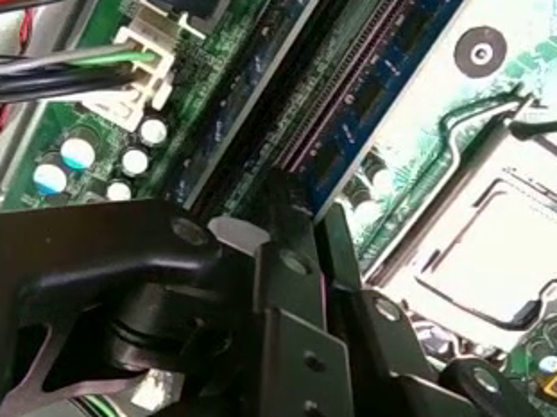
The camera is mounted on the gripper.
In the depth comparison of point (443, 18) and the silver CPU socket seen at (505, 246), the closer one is point (443, 18).
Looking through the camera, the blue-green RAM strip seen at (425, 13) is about 15.6 cm away.
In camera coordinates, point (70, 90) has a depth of 12.6 cm.
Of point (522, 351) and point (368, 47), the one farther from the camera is point (522, 351).
